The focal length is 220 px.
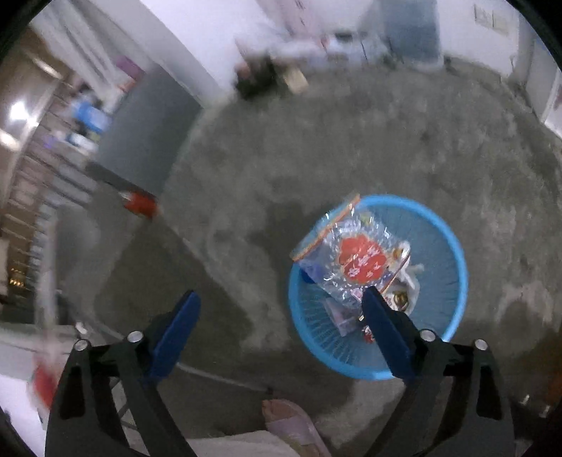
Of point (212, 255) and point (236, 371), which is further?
point (212, 255)

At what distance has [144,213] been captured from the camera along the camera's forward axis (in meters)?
0.823

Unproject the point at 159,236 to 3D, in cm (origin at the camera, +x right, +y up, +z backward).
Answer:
(-51.9, -3.2, -82.6)

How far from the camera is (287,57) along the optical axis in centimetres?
73.2

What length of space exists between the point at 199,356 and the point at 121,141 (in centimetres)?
85.4

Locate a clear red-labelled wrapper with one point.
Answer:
(352, 261)

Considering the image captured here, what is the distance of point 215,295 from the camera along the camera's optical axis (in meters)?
0.611

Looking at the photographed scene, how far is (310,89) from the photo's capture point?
0.751 metres

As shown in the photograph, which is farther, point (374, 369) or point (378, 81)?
point (378, 81)

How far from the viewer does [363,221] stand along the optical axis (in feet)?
0.959

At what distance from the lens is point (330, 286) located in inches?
11.38

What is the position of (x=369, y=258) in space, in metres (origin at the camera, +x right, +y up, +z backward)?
(0.122, -0.041, -0.282)

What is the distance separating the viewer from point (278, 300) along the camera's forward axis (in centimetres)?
52.7

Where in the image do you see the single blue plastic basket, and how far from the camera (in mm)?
[454, 247], 220 mm

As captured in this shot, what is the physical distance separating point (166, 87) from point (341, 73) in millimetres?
794

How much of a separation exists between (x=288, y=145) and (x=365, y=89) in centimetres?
37.2

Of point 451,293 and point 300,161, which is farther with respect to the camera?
point 300,161

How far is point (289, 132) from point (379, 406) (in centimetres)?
85.1

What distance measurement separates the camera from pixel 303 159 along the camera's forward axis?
0.642 m
